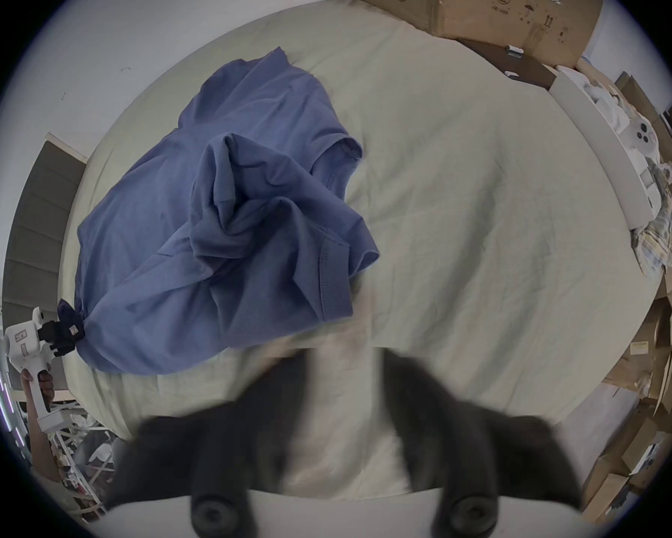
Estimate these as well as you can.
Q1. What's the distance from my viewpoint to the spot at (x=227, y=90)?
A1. 7.2 in

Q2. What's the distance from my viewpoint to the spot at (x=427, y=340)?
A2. 5.3 in

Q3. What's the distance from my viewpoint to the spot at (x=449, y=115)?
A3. 6.4 in

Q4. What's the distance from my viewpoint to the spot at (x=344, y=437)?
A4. 5.1 in

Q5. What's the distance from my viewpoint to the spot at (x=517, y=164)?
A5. 5.6 in

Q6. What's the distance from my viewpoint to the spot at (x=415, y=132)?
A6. 6.4 in

